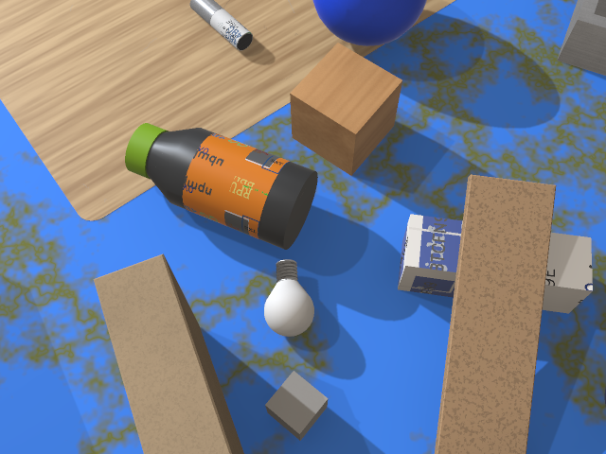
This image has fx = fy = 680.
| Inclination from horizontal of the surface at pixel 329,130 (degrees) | 90° |
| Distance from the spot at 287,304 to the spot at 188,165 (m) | 0.091 m |
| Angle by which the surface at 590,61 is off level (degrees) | 90° |
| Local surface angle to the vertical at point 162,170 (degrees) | 38° |
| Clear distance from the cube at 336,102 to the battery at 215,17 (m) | 0.067 m |
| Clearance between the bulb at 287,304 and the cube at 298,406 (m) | 0.021 m |
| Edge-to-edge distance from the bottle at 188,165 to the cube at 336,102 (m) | 0.024 m |
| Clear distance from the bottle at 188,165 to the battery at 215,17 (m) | 0.081 m |
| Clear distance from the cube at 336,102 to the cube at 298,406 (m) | 0.129 m |
